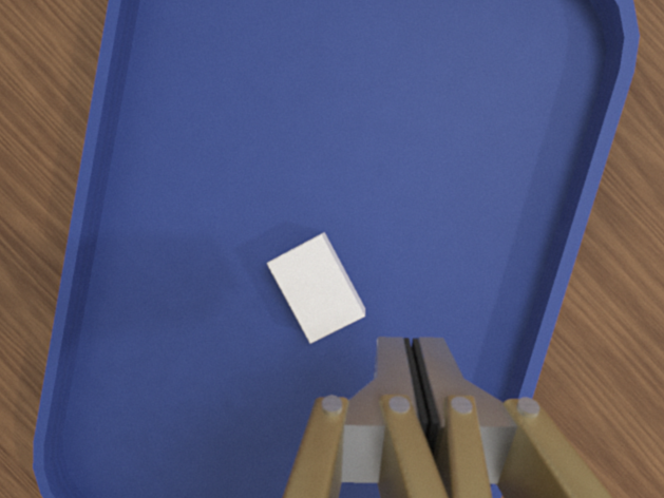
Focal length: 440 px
Length of the straight line joining the spot at (75, 54) and the block seen at (317, 288) (inches)? -> about 5.8 inches
Length of the straight line joining the tray seen at (286, 153) and the spot at (55, 90) (inches)? -> about 4.3 inches
Length of the straight line joining the spot at (98, 161) and the spot at (266, 225) (inches)? -> about 2.9 inches
